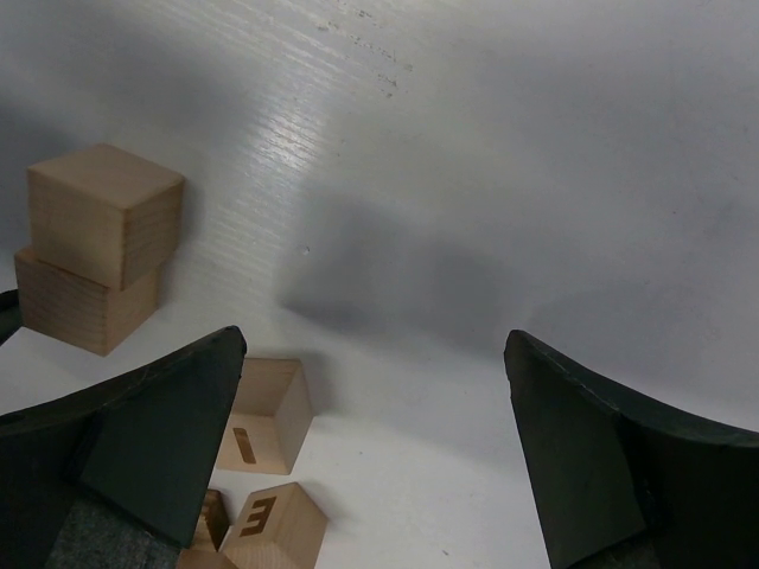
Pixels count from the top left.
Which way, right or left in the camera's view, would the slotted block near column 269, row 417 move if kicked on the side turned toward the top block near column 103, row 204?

right

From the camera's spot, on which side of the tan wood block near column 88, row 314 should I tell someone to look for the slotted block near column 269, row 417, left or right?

right

